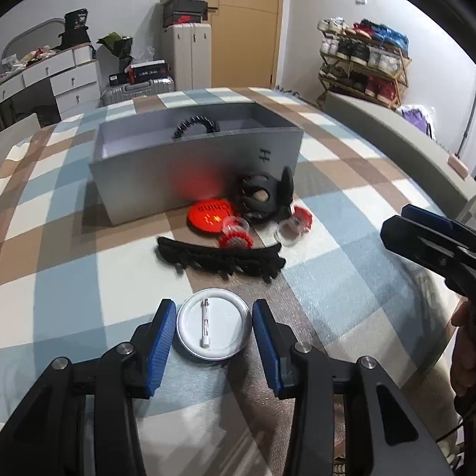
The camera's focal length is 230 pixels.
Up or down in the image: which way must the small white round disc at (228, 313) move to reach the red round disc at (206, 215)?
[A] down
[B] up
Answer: B
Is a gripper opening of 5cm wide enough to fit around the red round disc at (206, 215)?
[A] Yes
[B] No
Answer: A
